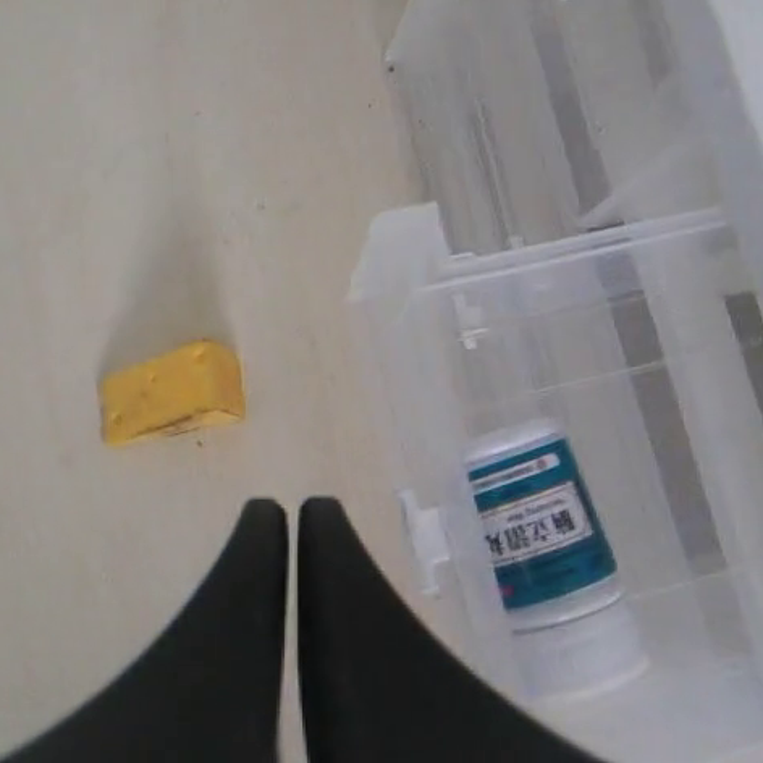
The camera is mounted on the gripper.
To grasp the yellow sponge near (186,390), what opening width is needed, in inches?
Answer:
1.5 in
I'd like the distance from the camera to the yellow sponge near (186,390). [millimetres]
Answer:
372 mm
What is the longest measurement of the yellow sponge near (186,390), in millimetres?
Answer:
70 mm
